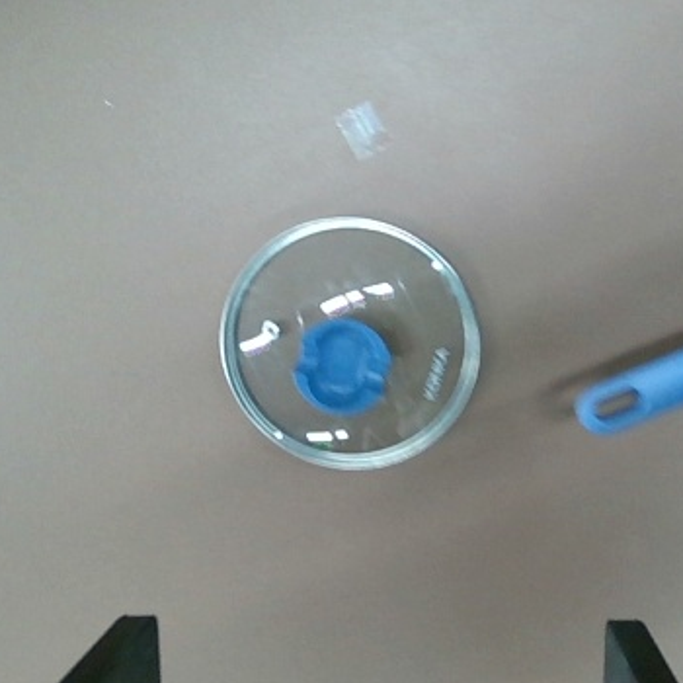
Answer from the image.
would the lid be more than 8.2 centimetres across
Yes or no?
Yes

What's the camera's distance to the lid, in centimeters? Write numbers in words.
Forty-six centimetres

